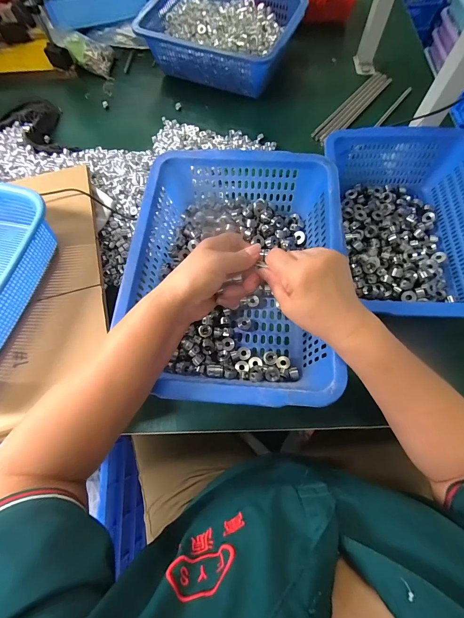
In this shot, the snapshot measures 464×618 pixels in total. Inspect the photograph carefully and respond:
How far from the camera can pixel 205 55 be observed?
0.59 metres

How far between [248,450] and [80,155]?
2.217 feet

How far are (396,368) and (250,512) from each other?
0.19 m

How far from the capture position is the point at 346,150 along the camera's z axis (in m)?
0.48

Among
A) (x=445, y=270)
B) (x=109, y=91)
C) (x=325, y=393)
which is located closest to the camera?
(x=325, y=393)

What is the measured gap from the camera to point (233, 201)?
1.604 feet

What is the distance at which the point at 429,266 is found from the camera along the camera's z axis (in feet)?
1.43

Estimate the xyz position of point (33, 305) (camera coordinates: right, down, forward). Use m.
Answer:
(-0.279, -0.005, 0.413)

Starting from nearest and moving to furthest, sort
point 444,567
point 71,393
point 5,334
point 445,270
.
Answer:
1. point 444,567
2. point 71,393
3. point 5,334
4. point 445,270

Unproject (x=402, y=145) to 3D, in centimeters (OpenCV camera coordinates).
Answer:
(27.8, -26.8, 48.1)

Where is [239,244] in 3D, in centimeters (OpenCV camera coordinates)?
(0.9, -7.7, 35.1)

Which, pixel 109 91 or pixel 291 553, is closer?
pixel 291 553

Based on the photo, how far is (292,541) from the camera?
0.671ft

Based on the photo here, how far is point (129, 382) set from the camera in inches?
11.19

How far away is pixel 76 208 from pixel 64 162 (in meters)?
0.17

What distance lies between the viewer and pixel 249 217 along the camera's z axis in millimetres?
469

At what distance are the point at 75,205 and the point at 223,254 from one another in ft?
1.04

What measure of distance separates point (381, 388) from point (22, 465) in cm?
33.6

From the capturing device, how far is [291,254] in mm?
311

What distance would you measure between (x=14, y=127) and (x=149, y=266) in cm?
50.2

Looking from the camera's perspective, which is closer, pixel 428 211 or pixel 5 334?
pixel 5 334

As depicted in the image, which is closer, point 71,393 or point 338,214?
point 71,393

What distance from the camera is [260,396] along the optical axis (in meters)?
0.31
